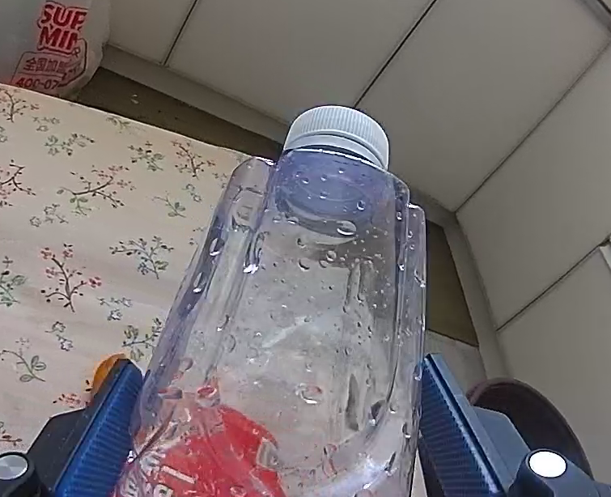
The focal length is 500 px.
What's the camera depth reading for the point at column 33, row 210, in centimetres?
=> 36.4 centimetres from the camera.
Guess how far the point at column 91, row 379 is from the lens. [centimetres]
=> Somewhere near 30.7 centimetres.
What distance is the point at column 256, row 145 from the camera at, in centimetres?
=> Roughly 109.0 centimetres from the viewpoint.
